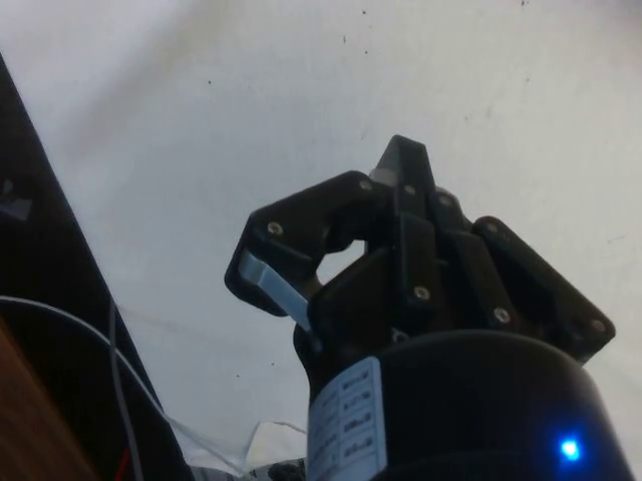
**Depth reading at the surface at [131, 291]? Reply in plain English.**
Maybe 68.2 centimeters.

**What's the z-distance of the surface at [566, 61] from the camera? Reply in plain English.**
I'd say 44.8 centimeters.

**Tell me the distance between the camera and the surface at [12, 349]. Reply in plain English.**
Estimated at 83.4 centimeters.

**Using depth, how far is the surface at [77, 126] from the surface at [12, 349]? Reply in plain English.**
Close to 43.4 centimeters.

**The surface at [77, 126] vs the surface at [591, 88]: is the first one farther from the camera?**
Yes

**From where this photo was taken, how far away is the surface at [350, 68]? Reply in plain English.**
Approximately 47.0 centimeters.

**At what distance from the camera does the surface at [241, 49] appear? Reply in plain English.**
That's 47.0 centimeters.

